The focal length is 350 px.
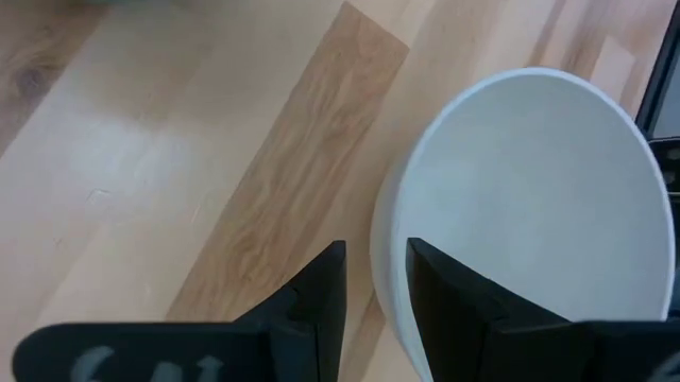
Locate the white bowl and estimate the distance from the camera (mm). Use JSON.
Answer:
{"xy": [531, 202], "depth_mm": 193}

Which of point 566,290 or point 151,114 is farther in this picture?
point 566,290

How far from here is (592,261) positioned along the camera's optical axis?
17.9 cm

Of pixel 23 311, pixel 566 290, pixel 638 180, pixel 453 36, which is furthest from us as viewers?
pixel 453 36

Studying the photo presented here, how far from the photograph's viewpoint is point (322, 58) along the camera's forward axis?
183mm

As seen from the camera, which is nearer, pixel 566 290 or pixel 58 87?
pixel 58 87

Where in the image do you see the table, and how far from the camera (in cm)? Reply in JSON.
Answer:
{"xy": [213, 159], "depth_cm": 16.4}

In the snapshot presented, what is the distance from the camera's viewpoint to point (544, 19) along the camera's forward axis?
0.234 metres

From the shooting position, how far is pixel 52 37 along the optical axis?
0.145 metres

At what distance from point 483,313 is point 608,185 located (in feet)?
0.512

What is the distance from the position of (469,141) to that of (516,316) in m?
0.135

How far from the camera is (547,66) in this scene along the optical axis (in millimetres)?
234

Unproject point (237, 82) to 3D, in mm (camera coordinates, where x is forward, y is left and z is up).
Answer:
(169, 52, 55)

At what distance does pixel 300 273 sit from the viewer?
0.262ft

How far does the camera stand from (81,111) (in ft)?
0.485

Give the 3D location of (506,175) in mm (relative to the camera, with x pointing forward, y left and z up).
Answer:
(192, -91, 10)

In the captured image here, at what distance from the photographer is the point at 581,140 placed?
167 mm

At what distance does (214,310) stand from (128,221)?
5.6 centimetres

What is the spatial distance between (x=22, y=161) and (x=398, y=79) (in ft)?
0.596
